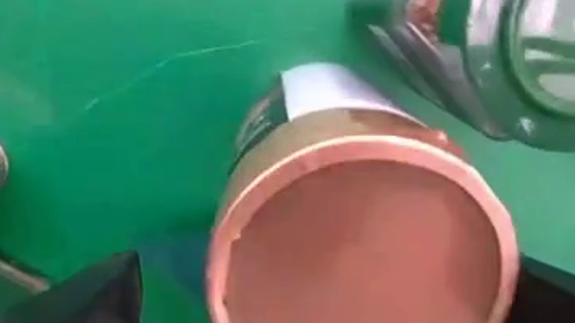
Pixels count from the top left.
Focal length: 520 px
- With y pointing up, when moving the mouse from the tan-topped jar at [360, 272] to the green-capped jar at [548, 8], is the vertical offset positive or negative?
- positive
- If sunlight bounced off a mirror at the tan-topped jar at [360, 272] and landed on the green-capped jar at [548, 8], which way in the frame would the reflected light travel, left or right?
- right
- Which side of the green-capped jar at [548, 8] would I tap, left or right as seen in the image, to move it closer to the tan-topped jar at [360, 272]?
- right
